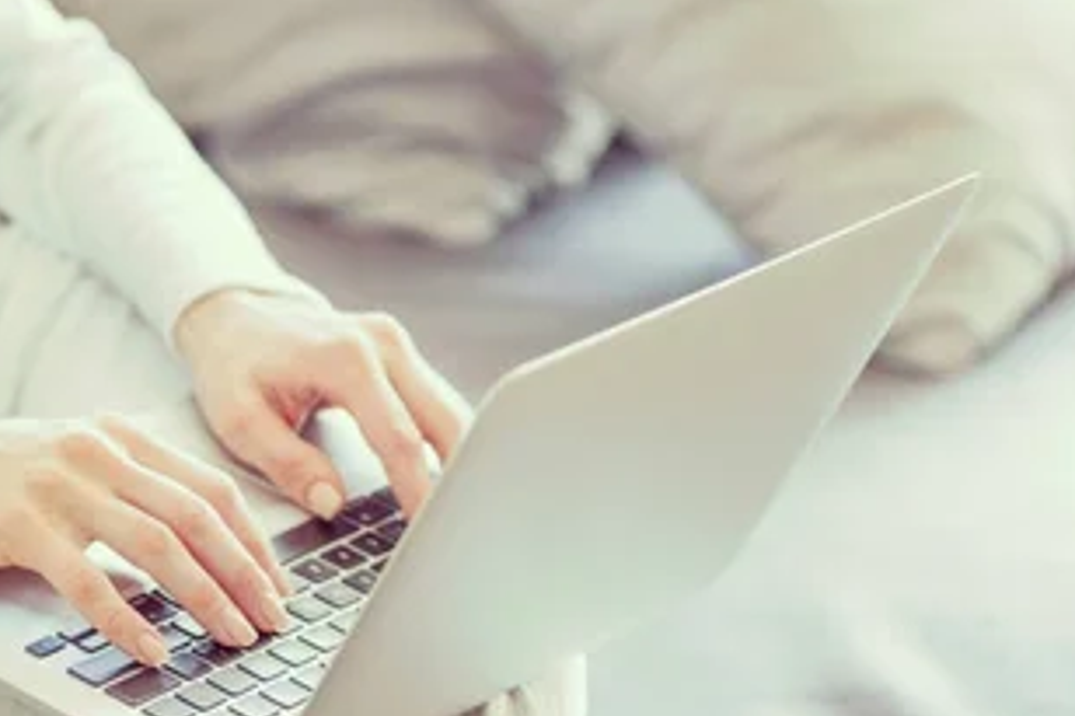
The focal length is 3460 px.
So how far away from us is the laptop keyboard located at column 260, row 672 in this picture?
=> Roughly 128 centimetres
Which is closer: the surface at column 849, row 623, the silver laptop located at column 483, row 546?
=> The silver laptop located at column 483, row 546
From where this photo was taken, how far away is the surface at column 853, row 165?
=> Roughly 183 centimetres
